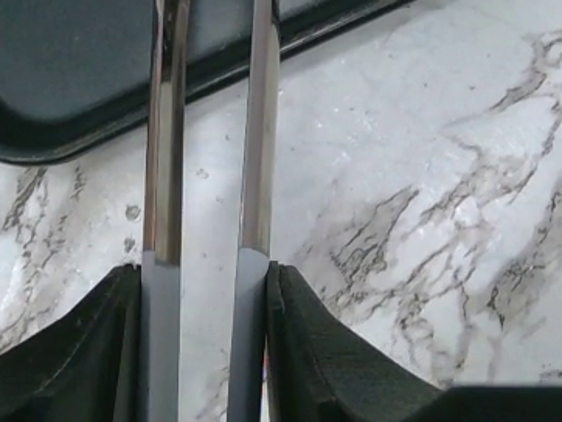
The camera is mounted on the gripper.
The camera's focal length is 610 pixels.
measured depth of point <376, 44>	21.8 centimetres
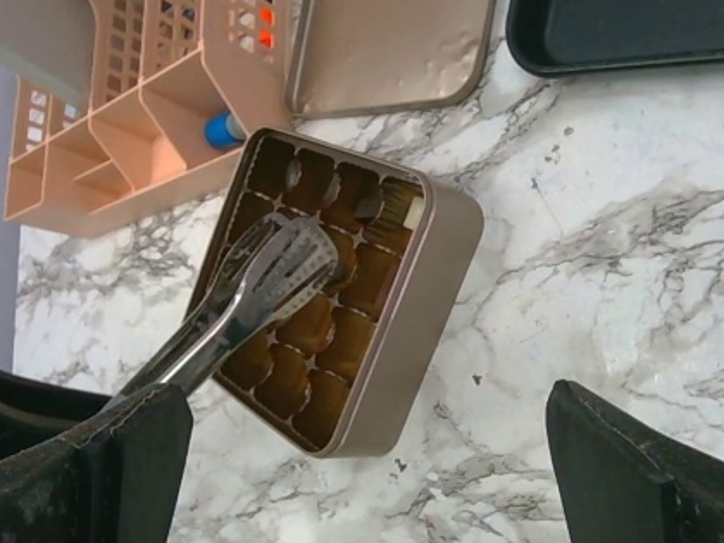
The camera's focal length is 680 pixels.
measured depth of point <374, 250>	42.5 centimetres
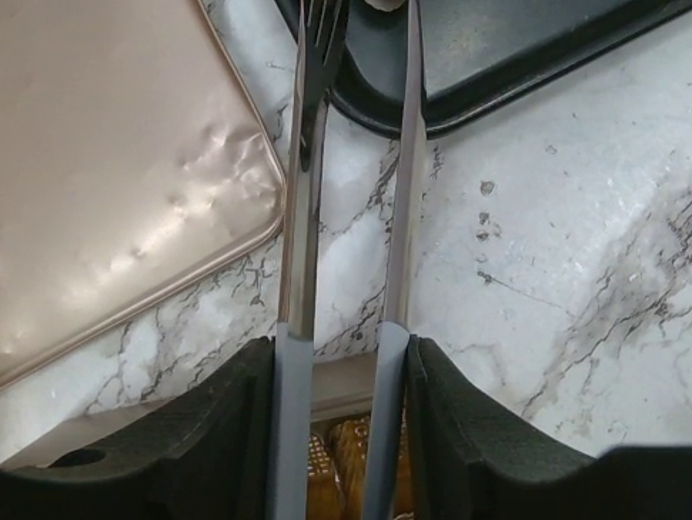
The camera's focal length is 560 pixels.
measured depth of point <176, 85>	22.2 centimetres
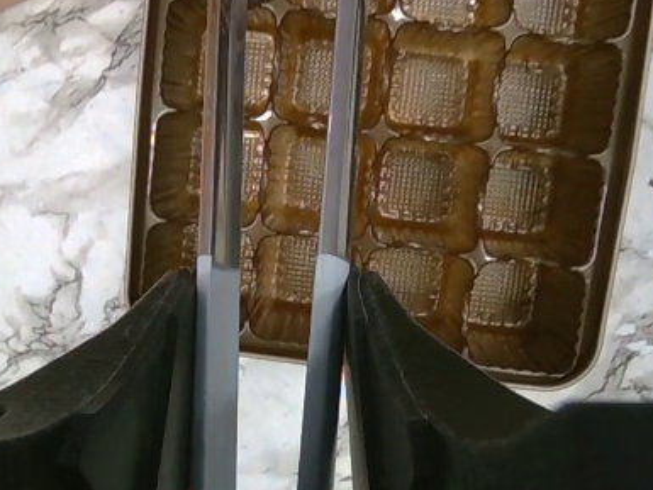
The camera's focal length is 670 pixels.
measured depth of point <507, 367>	26.8 centimetres
